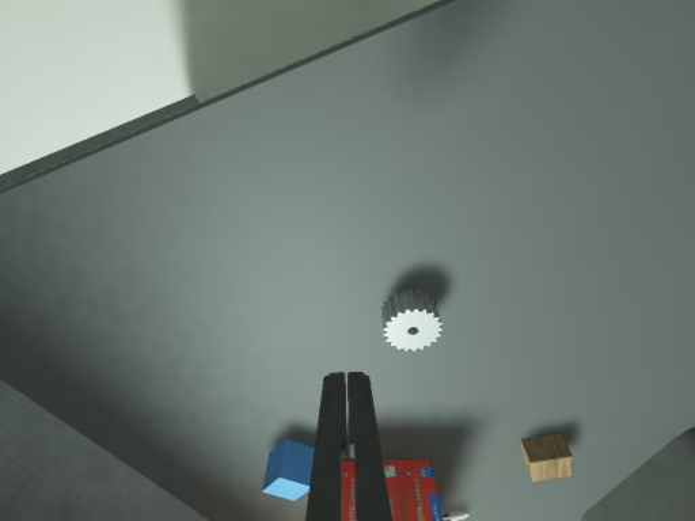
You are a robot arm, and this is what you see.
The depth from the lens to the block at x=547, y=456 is 313 mm.
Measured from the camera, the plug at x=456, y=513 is 416 mm away.
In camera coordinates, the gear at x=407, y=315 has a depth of 213 mm.
